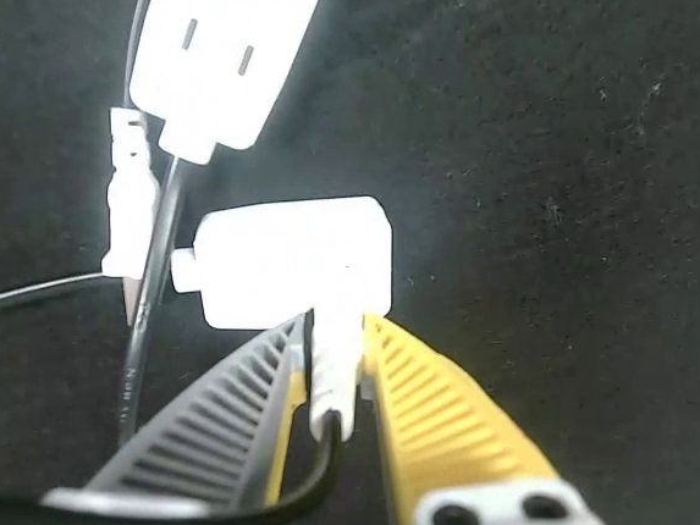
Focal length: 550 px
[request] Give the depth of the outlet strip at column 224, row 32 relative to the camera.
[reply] approximately 0.111m
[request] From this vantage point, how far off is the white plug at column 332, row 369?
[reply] approximately 0.116m
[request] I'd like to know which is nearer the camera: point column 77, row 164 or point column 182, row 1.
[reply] point column 182, row 1
